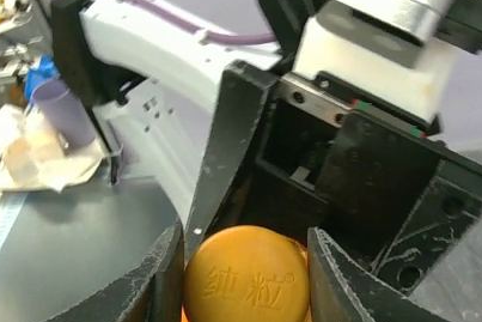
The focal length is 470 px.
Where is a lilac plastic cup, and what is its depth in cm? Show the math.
Pixel: (54, 98)
Opposite edges: (41, 83), (90, 143)
Apparent span = √((90 - 41)² + (143 - 83)²) = 77 px
True span ≈ 14.6 cm
Distance from the camera = focal length × true span / apparent span = 470 × 14.6 / 77 = 89.1 cm
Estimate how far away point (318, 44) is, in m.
0.187
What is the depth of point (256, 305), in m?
0.135
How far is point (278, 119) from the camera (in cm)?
20.5
